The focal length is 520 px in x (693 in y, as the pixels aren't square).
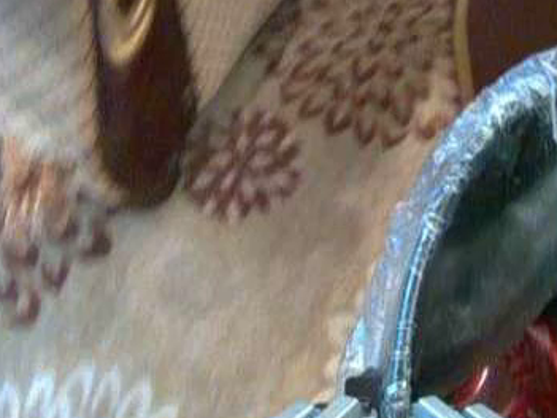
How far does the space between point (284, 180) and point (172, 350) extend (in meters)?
0.29

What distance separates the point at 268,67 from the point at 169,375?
495 millimetres

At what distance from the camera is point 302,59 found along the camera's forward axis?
3.357 feet

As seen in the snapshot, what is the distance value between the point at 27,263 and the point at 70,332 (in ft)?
0.38

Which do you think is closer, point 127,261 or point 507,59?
point 507,59

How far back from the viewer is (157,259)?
31.90 inches

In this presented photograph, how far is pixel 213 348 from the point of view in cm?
72.0

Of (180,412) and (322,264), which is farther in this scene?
(322,264)

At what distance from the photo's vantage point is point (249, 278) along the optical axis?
0.78 m

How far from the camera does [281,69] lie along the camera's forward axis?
1.01 m

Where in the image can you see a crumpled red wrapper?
(524,377)

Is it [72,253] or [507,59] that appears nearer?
[507,59]

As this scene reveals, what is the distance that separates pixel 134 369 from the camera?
2.328ft

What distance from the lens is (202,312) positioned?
0.75 m

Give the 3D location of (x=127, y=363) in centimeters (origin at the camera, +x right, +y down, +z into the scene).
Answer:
(-19.6, 15.3, 71.4)

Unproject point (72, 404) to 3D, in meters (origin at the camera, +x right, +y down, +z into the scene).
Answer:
(-0.254, 0.183, 0.682)

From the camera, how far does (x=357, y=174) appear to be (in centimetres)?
88.8

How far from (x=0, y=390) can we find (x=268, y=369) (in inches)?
12.82
